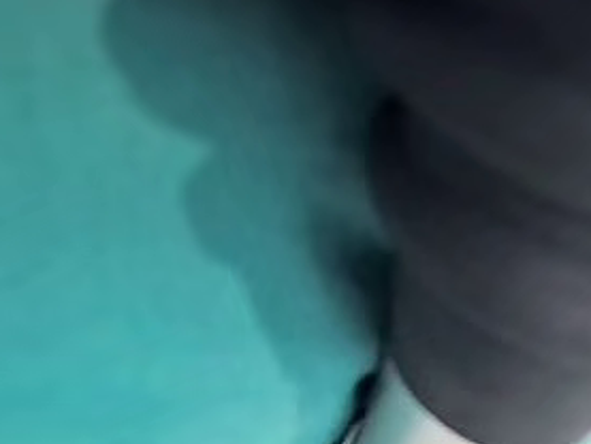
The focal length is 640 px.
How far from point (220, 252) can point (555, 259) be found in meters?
0.036

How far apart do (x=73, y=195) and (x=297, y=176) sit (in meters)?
0.022

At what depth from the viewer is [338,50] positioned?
0.068 m

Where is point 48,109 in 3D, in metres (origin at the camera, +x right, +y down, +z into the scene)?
(-0.023, -0.010, 0.067)

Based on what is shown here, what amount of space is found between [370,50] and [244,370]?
1.55 inches

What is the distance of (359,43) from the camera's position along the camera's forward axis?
0.178ft

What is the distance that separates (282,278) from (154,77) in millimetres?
24

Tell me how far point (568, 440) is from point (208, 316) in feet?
0.136

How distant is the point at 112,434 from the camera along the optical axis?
0.076 meters

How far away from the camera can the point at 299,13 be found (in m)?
0.067

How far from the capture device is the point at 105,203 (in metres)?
0.069

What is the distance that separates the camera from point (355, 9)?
0.053 meters

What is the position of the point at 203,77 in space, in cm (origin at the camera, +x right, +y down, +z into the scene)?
(-0.9, -1.4, 6.7)

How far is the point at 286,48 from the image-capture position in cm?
6.8

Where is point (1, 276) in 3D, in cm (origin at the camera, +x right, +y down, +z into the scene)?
(-3.0, 0.6, 7.0)

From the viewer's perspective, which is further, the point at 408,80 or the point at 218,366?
the point at 218,366

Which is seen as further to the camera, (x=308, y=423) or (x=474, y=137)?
(x=308, y=423)

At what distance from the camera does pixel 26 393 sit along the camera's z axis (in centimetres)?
7.4

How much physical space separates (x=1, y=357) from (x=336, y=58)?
4.8cm

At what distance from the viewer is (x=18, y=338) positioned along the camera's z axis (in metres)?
0.072

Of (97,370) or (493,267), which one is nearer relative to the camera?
(493,267)
